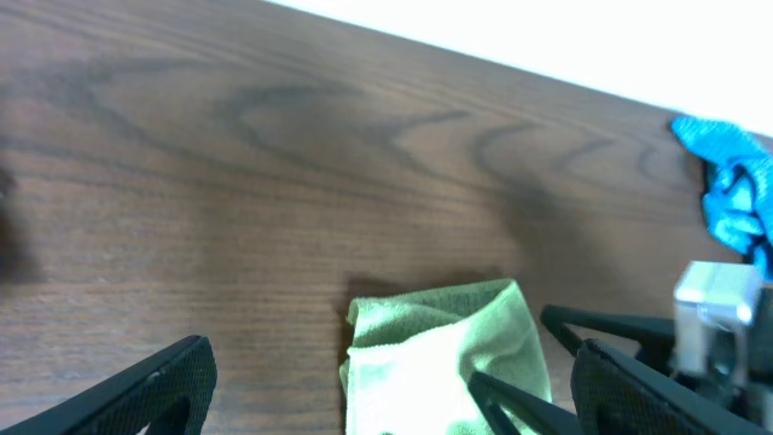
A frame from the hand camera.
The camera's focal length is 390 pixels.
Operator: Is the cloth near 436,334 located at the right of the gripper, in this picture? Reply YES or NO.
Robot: YES
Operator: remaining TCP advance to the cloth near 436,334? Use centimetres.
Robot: 10.9 centimetres
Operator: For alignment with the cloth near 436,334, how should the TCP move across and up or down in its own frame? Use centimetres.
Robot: right: 2.9 centimetres / down: 9.3 centimetres
